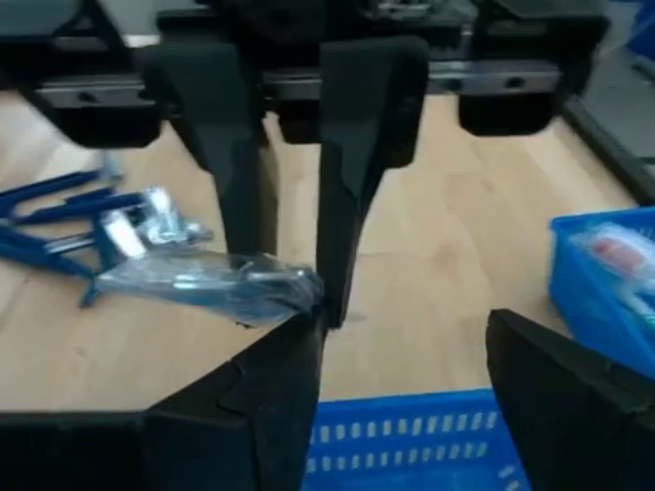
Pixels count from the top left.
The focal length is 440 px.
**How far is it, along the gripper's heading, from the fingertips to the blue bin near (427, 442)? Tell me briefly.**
Close to 6.7 centimetres.

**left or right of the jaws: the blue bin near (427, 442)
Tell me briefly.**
right

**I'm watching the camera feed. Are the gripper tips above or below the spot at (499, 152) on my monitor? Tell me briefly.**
In the picture, the gripper tips are below the spot at (499, 152).

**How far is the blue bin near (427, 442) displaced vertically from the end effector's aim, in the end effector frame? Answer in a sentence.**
Jog 10.3 centimetres down.

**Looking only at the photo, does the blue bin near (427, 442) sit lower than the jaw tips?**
Yes.

